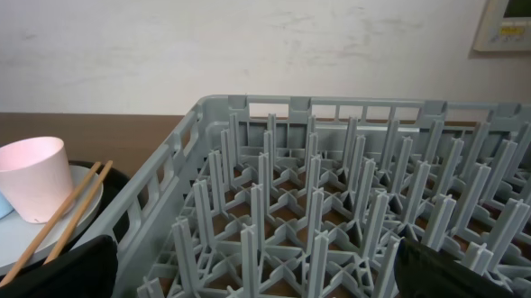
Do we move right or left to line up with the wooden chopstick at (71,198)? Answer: left
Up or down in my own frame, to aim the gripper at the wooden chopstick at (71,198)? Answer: down
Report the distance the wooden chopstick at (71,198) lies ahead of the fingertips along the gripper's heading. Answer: 8.4in
